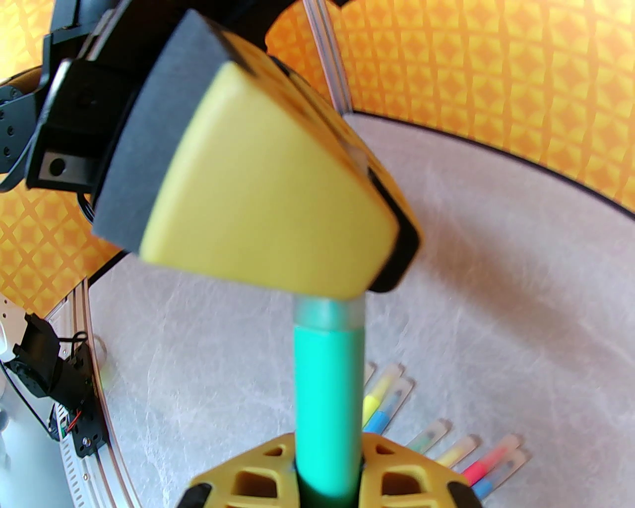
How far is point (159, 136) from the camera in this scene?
4.6cm

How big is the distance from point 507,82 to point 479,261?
328 mm

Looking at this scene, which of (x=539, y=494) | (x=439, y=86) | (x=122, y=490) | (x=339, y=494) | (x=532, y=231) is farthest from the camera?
(x=439, y=86)

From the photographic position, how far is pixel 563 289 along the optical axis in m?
0.290

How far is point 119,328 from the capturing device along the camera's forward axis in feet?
1.405

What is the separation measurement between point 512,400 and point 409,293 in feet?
0.522

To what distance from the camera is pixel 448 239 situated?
1.262ft

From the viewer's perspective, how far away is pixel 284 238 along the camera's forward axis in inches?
1.92

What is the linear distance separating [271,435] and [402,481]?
0.243m

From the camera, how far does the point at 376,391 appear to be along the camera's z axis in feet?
0.899

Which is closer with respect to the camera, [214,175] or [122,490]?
[214,175]

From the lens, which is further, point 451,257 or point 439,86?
point 439,86

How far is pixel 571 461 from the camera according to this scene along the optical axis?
0.178 meters

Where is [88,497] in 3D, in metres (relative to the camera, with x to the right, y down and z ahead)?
(-0.286, 0.273, 0.245)

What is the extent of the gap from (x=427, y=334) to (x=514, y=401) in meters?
0.110

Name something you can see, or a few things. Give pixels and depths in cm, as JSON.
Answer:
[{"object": "teal-green held pen", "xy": [327, 397], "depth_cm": 6.2}]

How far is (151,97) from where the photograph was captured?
4.8 centimetres

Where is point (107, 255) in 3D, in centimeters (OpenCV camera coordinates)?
(-44.4, -3.9, 58.1)
